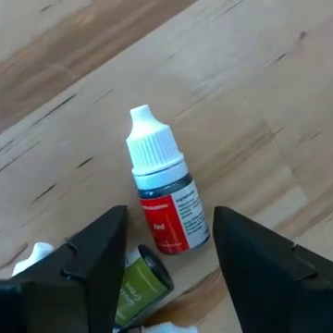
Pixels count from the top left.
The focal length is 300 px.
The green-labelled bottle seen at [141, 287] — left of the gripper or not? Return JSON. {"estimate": true}
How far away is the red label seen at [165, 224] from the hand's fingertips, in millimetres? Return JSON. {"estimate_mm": 17}
